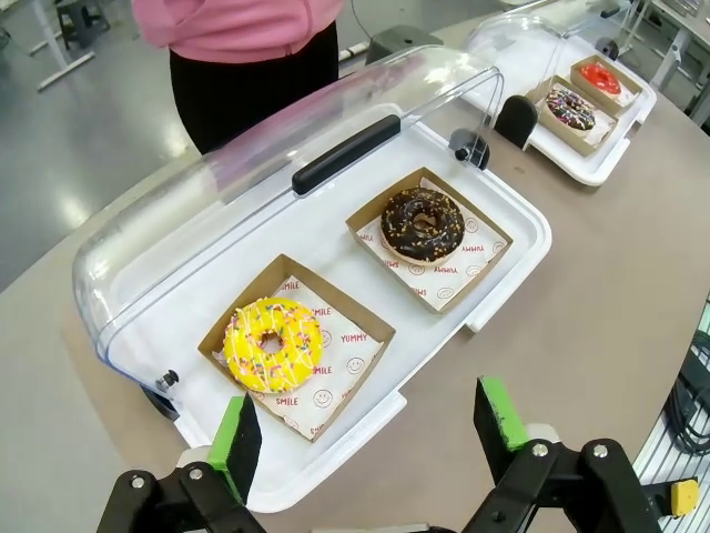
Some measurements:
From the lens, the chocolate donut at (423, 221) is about 0.437 metres away.
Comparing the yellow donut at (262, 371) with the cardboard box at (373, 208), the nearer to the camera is the yellow donut.
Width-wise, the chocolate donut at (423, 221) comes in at 0.091 metres.
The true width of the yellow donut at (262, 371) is 0.090 metres.
